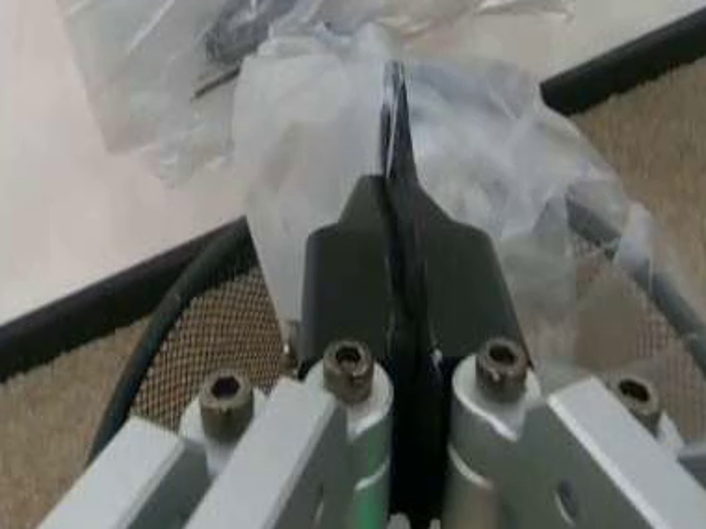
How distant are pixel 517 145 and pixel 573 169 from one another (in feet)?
0.072

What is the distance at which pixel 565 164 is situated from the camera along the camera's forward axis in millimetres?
233

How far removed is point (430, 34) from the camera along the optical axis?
39.1 centimetres

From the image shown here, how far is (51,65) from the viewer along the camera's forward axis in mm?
361

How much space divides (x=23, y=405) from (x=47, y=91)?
23.6cm

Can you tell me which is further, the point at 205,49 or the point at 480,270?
the point at 205,49

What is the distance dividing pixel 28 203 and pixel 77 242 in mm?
49

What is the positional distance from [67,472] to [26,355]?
0.281 feet

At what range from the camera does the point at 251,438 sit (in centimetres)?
7.6

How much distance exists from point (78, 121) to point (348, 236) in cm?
33.8

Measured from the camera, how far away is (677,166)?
0.588m

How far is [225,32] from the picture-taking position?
31.8cm

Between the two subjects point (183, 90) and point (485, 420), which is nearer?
point (485, 420)

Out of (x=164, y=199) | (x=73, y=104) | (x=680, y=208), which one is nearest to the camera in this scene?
(x=73, y=104)

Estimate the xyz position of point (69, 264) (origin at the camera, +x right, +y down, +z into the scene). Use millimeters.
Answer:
(-224, 0, 471)

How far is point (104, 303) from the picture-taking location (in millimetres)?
511

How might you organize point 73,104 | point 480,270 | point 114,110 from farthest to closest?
1. point 73,104
2. point 114,110
3. point 480,270

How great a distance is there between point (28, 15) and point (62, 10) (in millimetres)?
82

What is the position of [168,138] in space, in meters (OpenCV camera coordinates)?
(-0.104, -0.054, 0.333)

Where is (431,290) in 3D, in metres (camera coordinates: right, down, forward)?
(0.014, 0.003, 0.106)

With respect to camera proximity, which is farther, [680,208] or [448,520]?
[680,208]

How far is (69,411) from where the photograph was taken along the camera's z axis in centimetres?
50.6

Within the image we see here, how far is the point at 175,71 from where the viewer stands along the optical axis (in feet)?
1.033
